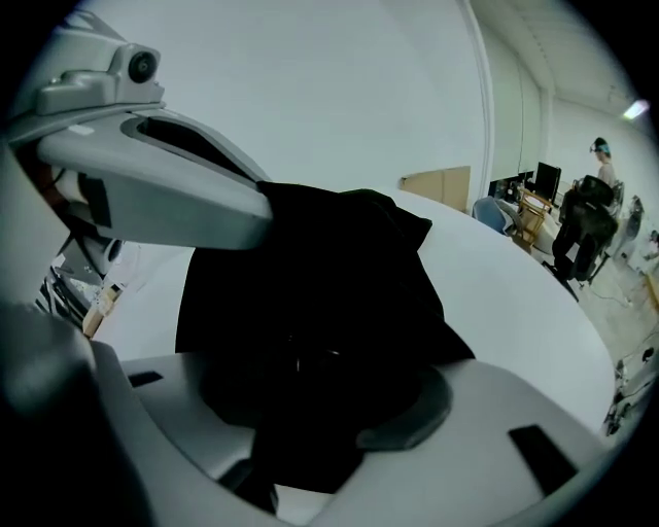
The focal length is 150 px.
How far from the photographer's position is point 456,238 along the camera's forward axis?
18.4cm

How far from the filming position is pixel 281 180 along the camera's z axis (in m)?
0.502

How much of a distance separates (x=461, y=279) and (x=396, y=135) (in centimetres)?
67.6

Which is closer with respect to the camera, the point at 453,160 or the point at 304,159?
the point at 304,159

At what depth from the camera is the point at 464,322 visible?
0.337ft

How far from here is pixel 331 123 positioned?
436mm

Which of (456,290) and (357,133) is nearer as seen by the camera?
(456,290)

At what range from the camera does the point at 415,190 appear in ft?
2.179

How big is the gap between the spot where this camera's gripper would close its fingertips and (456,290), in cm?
13.9

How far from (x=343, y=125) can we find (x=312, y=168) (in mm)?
196

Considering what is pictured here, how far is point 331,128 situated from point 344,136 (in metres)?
0.057

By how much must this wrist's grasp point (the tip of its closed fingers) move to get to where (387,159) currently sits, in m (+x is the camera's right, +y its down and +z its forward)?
(0.259, -0.476, 0.459)

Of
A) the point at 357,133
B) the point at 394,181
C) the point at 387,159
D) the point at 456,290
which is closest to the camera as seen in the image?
the point at 456,290

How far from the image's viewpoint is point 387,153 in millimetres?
551

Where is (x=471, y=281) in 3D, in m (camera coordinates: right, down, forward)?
(0.151, 0.023, 0.129)

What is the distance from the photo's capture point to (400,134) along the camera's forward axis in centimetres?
51.4

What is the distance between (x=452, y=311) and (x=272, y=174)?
0.583m

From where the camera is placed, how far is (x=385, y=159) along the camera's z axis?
56.2 centimetres

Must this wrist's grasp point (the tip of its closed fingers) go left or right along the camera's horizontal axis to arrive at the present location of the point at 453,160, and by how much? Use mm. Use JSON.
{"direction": "right", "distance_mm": 720}

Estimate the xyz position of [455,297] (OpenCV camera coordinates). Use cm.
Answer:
(12.2, 3.7, 12.2)

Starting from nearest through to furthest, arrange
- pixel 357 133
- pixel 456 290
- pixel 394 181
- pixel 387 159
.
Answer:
pixel 456 290 → pixel 357 133 → pixel 387 159 → pixel 394 181

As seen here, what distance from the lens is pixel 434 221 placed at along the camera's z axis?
0.747ft

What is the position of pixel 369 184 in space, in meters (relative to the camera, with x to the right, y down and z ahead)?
(0.174, -0.315, 0.608)

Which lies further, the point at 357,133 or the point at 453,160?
the point at 453,160

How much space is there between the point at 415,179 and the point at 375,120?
0.326 meters

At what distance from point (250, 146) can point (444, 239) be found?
22.63 inches
